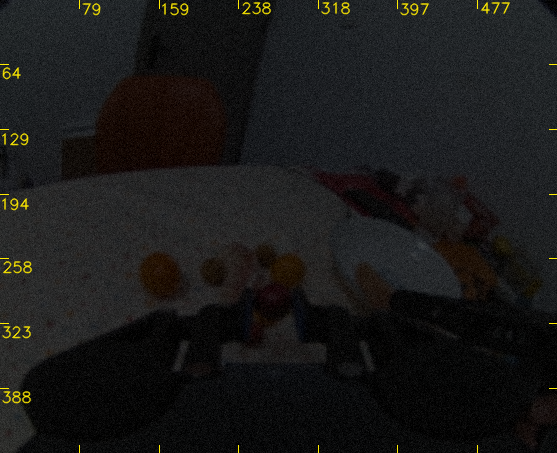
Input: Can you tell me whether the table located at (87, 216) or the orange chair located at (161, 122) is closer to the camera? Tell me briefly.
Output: The table is the nearer one.
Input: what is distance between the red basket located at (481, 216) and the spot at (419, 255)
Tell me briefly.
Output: It's about 31.4 centimeters.
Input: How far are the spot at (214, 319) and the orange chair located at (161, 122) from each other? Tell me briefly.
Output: Somewhere around 94.7 centimeters.
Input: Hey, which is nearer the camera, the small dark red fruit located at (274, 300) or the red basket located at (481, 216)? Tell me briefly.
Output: The small dark red fruit is closer.
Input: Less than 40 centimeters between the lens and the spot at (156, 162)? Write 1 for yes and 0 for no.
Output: 0
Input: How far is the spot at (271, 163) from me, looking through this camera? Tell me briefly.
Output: Depth: 167.5 centimeters.
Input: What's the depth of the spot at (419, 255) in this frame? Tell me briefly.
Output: 36.6 centimeters.
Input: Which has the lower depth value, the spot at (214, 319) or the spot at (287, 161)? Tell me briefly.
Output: The nearer one is the spot at (214, 319).
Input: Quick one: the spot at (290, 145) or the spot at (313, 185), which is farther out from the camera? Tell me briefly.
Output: The spot at (290, 145), it's more distant.
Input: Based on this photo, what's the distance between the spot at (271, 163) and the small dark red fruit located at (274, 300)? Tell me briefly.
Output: The distance is about 161.4 centimeters.
